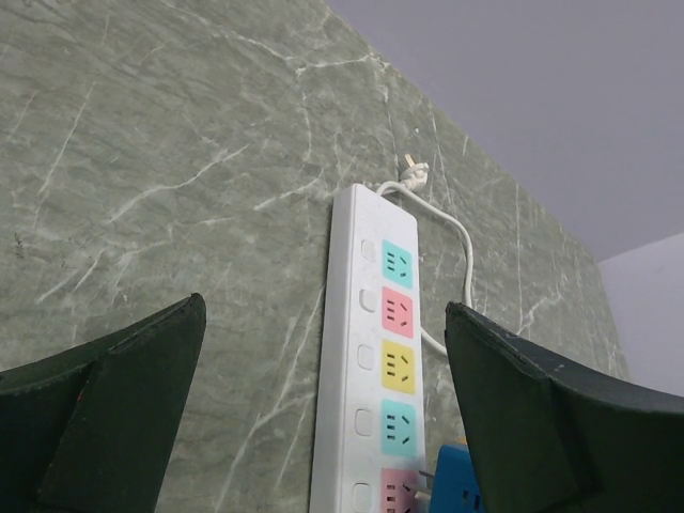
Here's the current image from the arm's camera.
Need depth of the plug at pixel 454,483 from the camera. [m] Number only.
0.226

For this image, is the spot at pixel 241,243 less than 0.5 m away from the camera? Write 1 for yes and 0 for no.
1

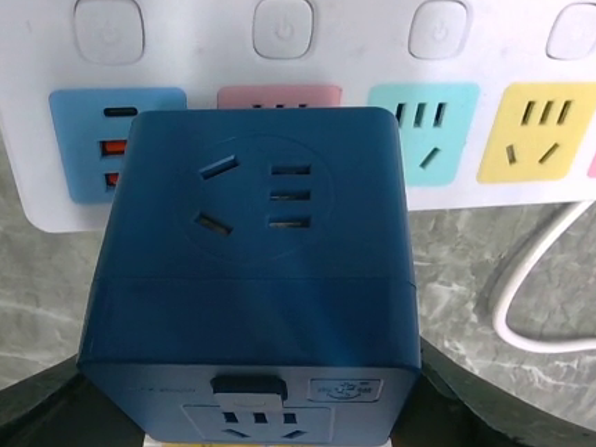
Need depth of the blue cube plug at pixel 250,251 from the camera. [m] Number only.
0.098

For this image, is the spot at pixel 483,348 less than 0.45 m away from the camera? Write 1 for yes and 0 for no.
1

